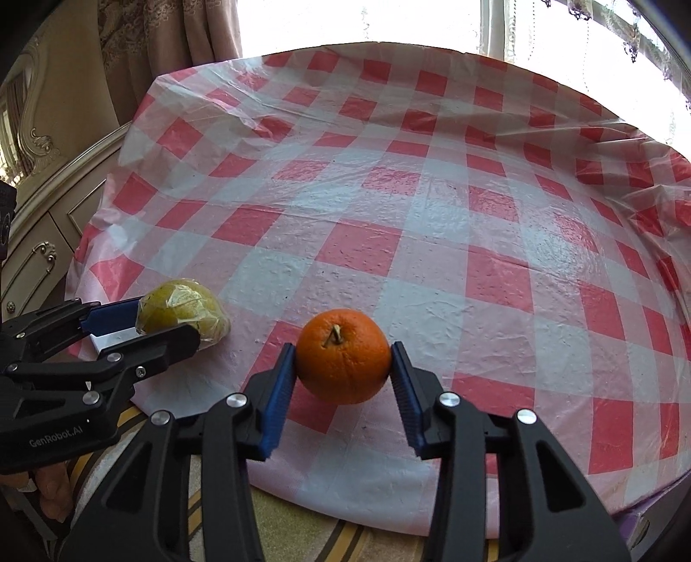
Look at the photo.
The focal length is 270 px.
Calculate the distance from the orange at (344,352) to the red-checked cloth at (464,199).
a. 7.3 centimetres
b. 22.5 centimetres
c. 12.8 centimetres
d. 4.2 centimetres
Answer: b.
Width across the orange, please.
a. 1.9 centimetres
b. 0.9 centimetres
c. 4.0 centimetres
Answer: c.
